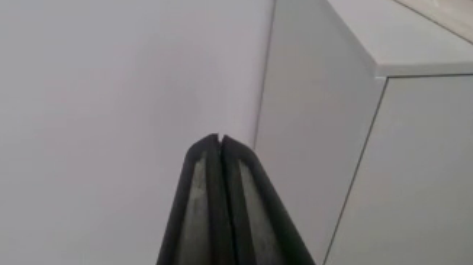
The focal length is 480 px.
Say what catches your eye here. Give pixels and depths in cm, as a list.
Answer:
- cabinet (444, 195): 38.8 cm

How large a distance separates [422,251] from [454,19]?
209mm

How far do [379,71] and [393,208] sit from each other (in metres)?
0.130

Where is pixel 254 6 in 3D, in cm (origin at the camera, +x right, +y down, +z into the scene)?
(1.7, -13.8, 53.3)

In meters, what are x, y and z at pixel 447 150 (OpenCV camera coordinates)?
(0.150, 0.013, 0.355)

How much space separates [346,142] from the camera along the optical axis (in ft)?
1.180

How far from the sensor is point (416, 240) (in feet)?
1.377

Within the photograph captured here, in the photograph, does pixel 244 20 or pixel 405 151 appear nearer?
pixel 405 151

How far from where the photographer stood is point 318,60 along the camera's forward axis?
1.340ft

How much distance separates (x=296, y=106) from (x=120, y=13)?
0.215 metres

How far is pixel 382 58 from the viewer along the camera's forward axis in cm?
30.7

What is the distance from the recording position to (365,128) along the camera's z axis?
329 mm

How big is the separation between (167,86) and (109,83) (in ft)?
0.228

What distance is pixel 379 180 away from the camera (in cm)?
35.8

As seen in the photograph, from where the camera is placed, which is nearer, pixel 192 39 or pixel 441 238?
pixel 441 238

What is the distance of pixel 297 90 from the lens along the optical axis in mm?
460

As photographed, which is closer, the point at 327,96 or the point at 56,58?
the point at 327,96

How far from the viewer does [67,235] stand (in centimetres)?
68.0
